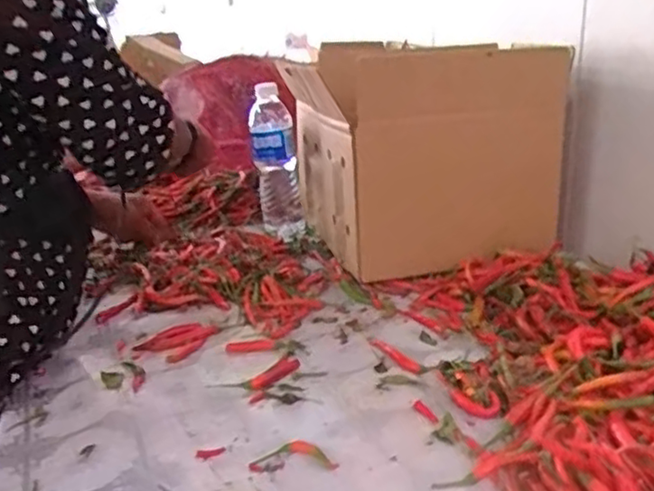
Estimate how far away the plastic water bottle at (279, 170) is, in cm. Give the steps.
Edge pixels: (265, 82), (284, 240)
Physical size ≈ 23.3 cm
Size in pixels = √((284 − 265)² + (240 − 82)²) = 159 px
Focal length ≈ 680 px
Depth = focal length × physical size / size in pixels = 680 × 23.3 / 159 = 99.6 cm
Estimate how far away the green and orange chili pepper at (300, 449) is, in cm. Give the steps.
Edge pixels: (248, 467), (337, 464)
Physical size ≈ 6.8 cm
Size in pixels = √((337 − 248)² + (467 − 464)²) = 89 px
Depth = focal length × physical size / size in pixels = 680 × 6.8 / 89 = 52.0 cm
